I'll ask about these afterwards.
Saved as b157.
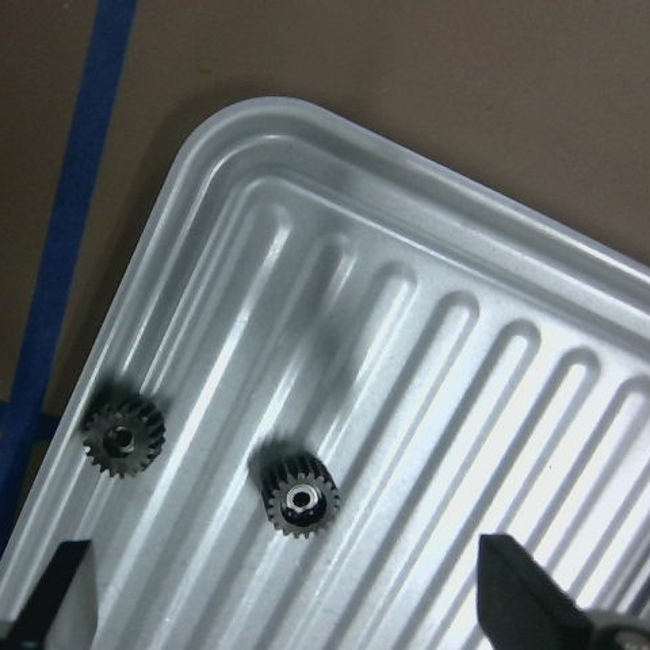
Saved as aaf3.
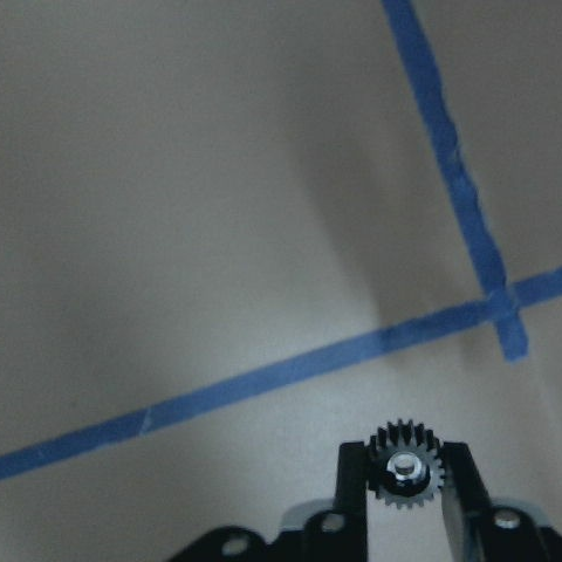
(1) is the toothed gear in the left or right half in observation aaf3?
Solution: Right
